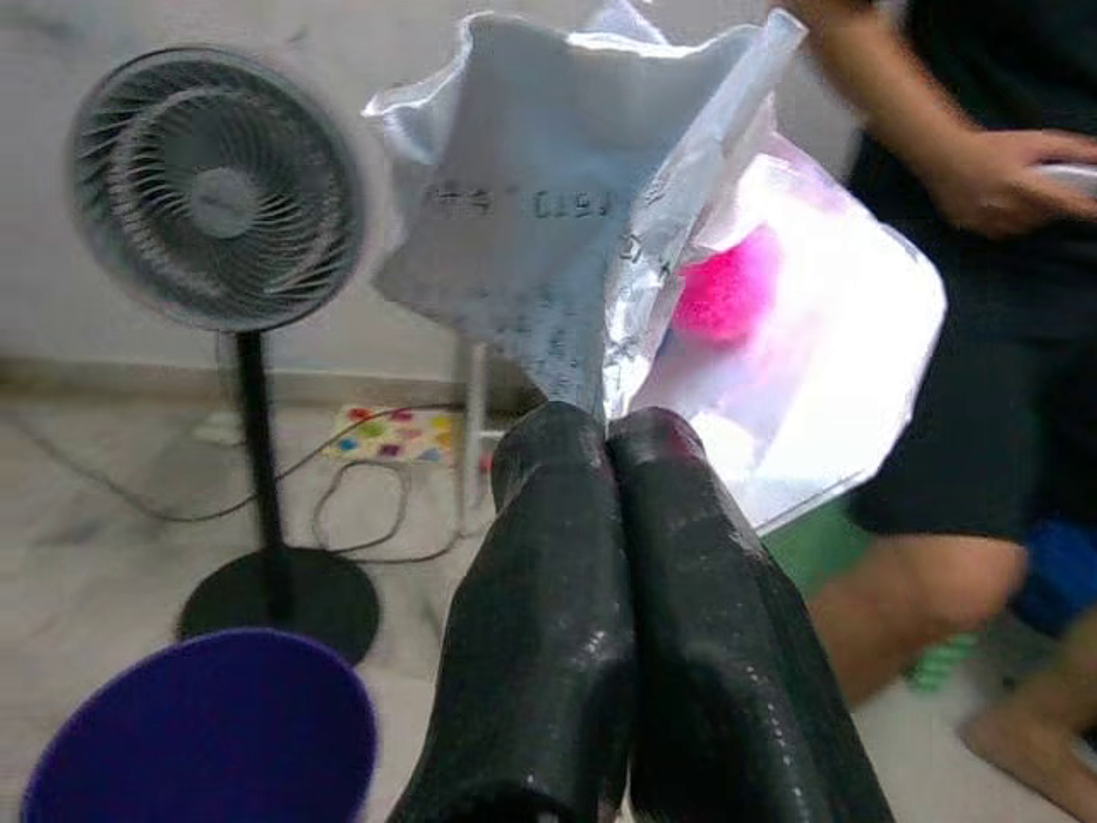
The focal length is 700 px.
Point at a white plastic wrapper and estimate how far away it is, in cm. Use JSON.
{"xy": [561, 158], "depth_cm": 12.3}
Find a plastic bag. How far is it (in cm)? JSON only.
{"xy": [797, 410], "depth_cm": 13.0}
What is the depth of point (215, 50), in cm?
60.4
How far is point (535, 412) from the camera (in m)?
0.094
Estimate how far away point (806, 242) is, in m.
0.132
